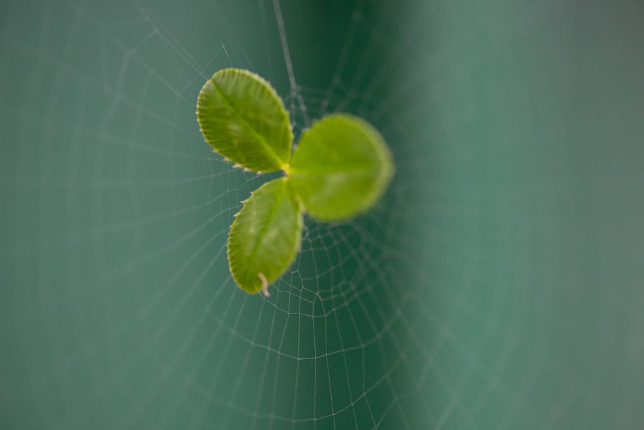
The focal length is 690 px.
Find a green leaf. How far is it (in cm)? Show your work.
Position in the image: (265, 235)
Endpoints: (246, 291), (286, 178)
Apparent size = sqrt((286 - 246)^2 + (291 - 178)^2) = 120 px
True size: about 1.5 cm
Distance from the camera = focal length * true size / apparent size = 690 * 1.5 / 120 = 8.6 cm
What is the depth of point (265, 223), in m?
0.087
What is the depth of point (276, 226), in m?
0.086
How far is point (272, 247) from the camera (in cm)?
8.6
